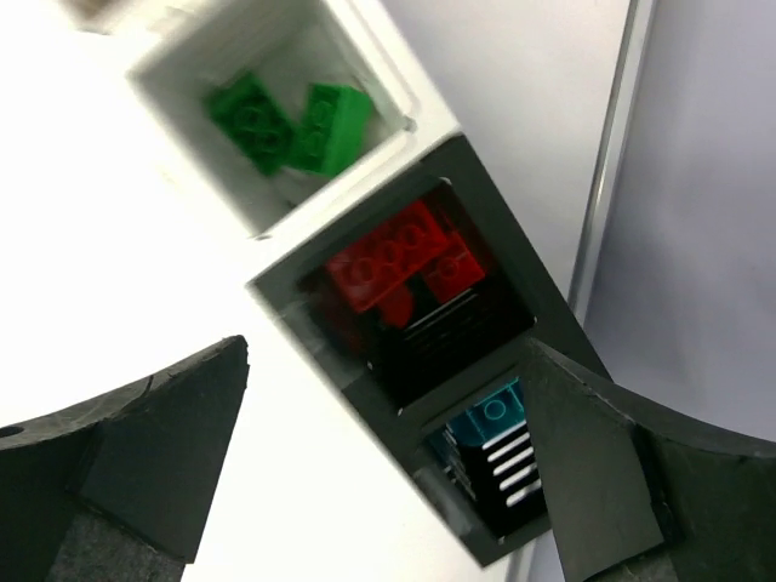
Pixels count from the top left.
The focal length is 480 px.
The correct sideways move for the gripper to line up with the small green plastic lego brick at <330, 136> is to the left.
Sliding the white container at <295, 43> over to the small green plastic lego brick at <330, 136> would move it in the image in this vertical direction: down.
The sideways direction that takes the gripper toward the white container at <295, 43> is left.
